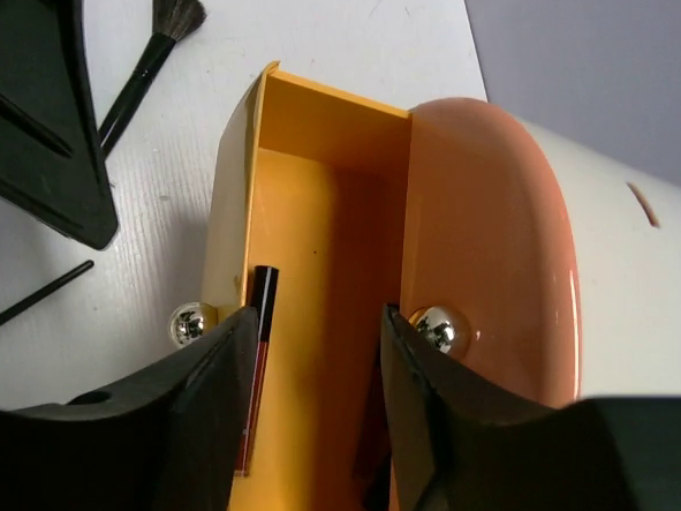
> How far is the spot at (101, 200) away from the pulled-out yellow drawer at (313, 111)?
Roughly 101 mm in a straight line.
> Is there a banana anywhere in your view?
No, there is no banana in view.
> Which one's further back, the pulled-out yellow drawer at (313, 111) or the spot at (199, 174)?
The spot at (199, 174), it's more distant.
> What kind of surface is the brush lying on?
The brush is lying on a white, slightly marked flat surface.
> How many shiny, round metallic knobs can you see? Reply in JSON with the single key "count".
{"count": 2}
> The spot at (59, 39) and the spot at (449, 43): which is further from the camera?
the spot at (449, 43)
